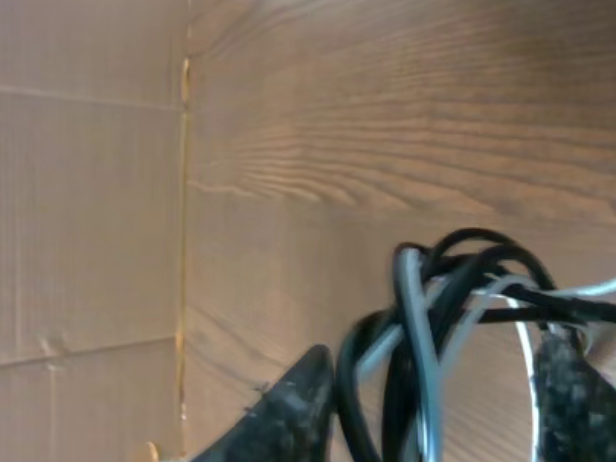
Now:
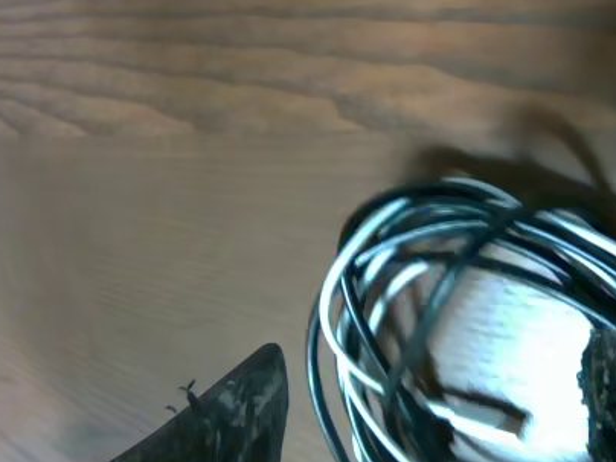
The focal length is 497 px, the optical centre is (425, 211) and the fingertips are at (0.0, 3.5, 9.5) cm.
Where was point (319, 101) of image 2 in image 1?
[598, 202]
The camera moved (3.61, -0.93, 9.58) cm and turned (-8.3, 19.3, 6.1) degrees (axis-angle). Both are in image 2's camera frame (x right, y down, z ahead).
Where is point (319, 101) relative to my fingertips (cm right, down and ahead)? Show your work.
Match in image 1: (598, 202)
Lens distortion: small
Without the rotation = (598, 202) rotated by (8.3, -19.3, -6.1) degrees = (420, 122)
Disparity in x = 420 - 319 = 101 px
Pixels from centre = 420 - 425 = -5 px
Depth = (focal length * move right - pixels from centre * move ahead) / disparity = (497 * 3.61 - (-5) * 9.58) / 101 = (1794.17 - (-47.9)) / 101 = 1842.07 / 101 = 18.2 cm
Right of the camera = (x - centre x) * depth / focal length = (319 - 425) * 18.2 / 497 = -3.9 cm
Down from the camera = (y - centre y) * depth / focal length = (101 - 211) * 18.2 / 497 = -4.0 cm
Offset = (right, down, depth) - fingertips = (-3.9, -4.0, 18.2) - (0.0, 3.5, 9.5) = (-3.9, -7.5, 8.7) cm
Between the fingers? no
